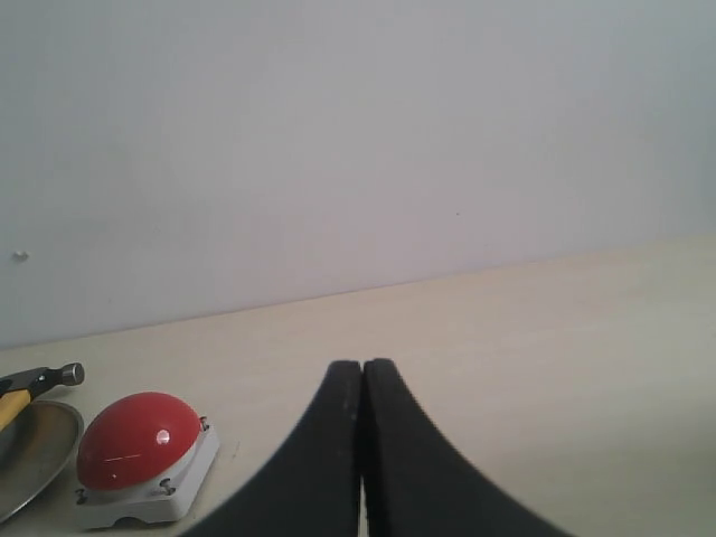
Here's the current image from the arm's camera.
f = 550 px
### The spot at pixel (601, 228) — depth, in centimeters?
Approximately 67.4 cm.

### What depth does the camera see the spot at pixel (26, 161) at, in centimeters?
Approximately 64.5 cm.

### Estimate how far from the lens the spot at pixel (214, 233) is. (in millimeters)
Approximately 679 mm.

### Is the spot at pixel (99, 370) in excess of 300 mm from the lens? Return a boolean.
True

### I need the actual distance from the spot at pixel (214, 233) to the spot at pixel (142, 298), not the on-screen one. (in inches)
Approximately 5.5 in.

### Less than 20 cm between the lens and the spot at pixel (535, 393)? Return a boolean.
False

